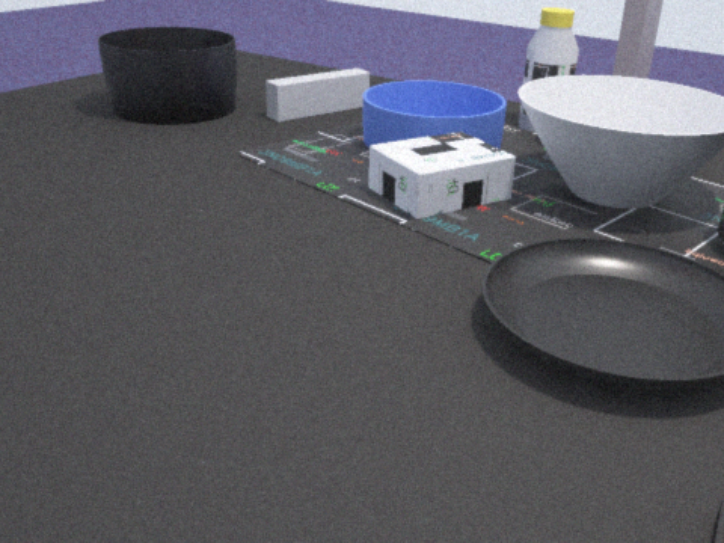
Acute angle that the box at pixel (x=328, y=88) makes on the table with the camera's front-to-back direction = 52°
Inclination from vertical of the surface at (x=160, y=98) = 5°
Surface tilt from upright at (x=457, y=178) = 0°
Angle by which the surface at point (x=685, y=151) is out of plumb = 31°
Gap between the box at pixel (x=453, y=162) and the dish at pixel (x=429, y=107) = 1.7cm
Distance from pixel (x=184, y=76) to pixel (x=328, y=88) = 13.6cm
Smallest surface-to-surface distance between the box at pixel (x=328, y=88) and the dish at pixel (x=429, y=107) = 6.3cm
